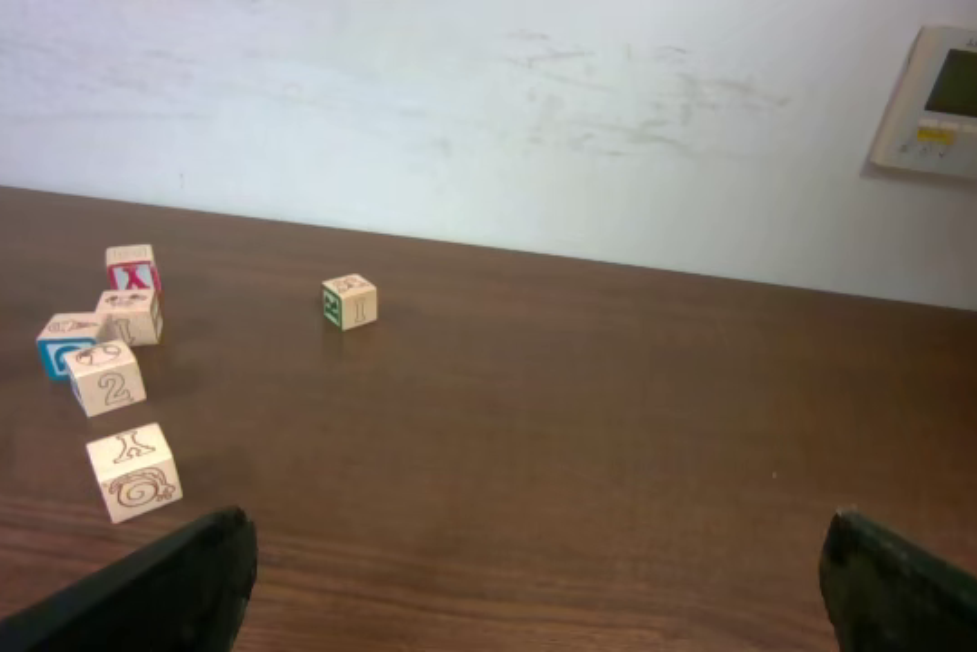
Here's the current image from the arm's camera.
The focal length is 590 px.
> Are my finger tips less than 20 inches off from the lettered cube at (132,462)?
yes
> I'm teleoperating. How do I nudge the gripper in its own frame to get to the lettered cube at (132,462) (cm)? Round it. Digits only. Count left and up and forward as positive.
(19, -10, 15)
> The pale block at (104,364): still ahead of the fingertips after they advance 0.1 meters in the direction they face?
yes
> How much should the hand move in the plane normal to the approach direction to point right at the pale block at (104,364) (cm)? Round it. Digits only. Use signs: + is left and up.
(25, -9)
